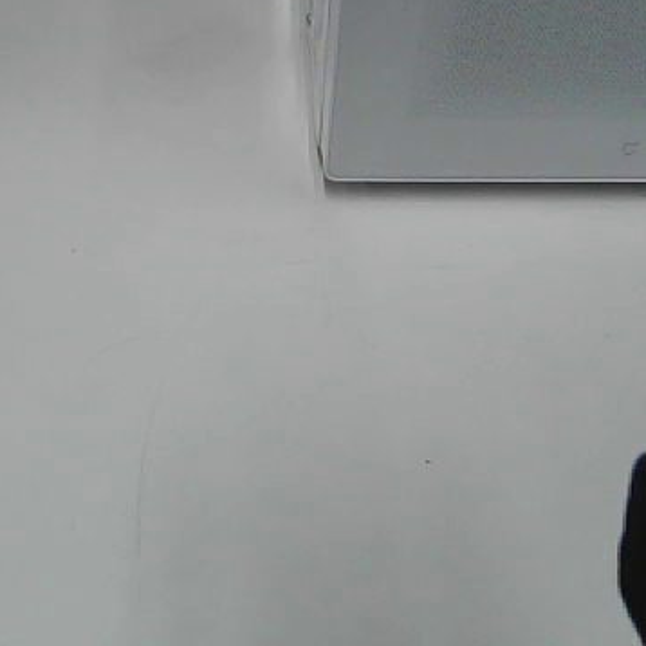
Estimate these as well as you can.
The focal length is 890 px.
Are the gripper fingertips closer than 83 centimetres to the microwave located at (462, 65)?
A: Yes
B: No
A
